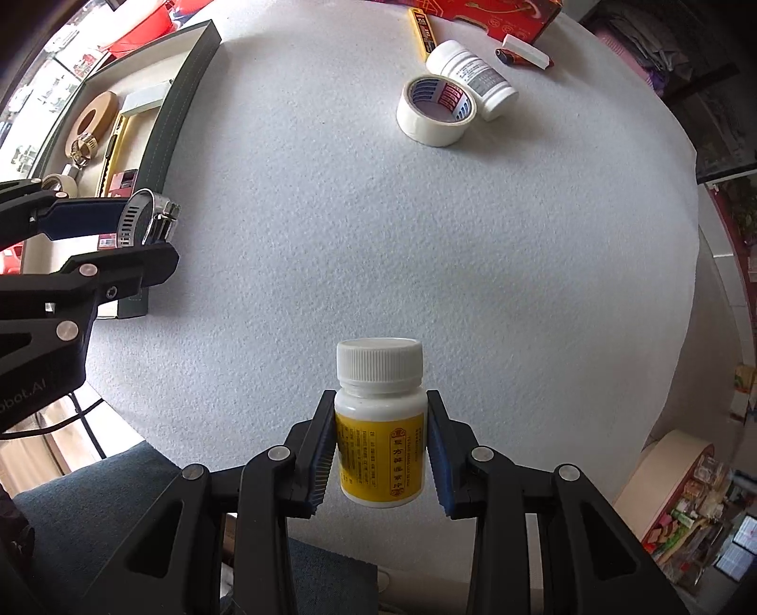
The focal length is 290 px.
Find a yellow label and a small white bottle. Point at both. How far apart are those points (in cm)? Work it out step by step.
Yellow label: at (379, 453), depth ≈ 9.0 cm
Small white bottle: at (382, 402), depth ≈ 9.2 cm
Gap across the image ≈ 1.8 cm
Depth gap = 9.2 − 9.0 = 0.2 cm
Total distance = √(gap across the image² + depth gap²) = √(1.8² + 0.2²) = 1.8 cm
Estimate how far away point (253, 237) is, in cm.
17.4
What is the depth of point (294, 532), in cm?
18.9
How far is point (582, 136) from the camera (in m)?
0.193
